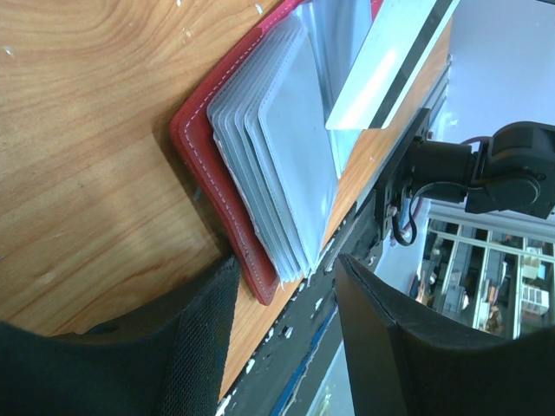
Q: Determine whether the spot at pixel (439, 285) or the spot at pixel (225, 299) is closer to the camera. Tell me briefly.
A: the spot at pixel (225, 299)
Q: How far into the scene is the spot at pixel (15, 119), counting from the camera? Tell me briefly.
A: Roughly 7.3cm.
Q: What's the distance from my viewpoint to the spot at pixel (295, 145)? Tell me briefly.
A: Maybe 13.8cm.
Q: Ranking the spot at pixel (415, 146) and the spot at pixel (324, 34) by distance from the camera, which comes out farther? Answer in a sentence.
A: The farther one is the spot at pixel (415, 146).
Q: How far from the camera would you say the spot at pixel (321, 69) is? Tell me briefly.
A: 16.2cm or so.
